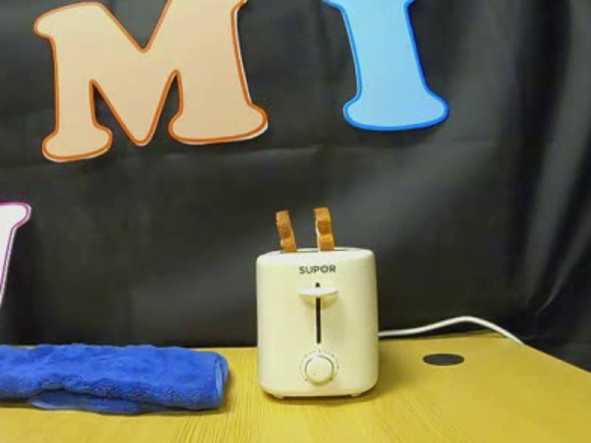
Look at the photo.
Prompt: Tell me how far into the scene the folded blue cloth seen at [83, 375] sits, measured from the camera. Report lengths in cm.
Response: 46.3 centimeters

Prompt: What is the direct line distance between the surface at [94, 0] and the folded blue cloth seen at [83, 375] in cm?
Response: 73.8 centimeters

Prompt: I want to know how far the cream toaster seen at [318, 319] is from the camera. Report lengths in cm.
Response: 50.4 centimeters

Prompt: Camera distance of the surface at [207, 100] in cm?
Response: 76.3 centimeters

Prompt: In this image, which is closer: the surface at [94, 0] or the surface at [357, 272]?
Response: The surface at [357, 272]

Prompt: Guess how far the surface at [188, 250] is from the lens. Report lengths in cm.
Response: 78.4 centimeters

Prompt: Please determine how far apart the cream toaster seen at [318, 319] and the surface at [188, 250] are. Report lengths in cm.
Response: 35.2 centimeters

